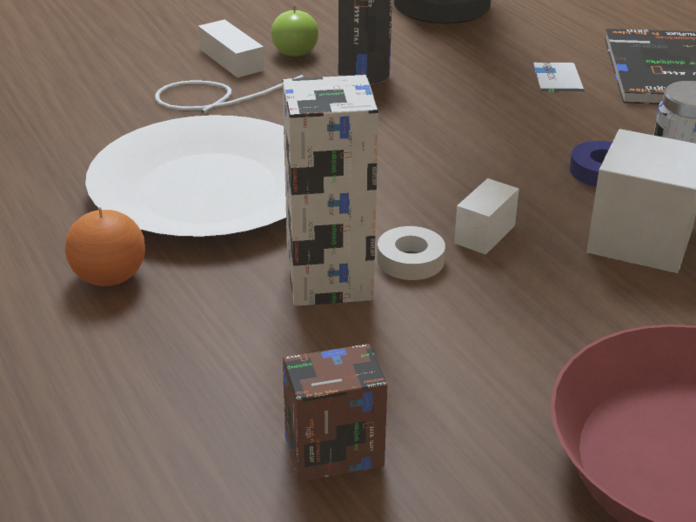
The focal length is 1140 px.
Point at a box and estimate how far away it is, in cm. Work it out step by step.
Position in the image: (334, 411)
Endpoints: (326, 351), (345, 472)
Span in the image = √((345 − 326)² + (472 − 351)²) = 122 px
True span ≈ 9.6 cm
Depth = focal length × true span / span in the image = 1140 × 9.6 / 122 = 89.7 cm
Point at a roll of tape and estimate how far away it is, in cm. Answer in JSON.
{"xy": [407, 262], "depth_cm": 107.9}
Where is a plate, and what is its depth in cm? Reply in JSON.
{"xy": [194, 176], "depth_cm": 123.8}
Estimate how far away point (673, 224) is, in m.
1.072
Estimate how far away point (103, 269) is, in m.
1.038
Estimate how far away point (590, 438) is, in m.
0.904
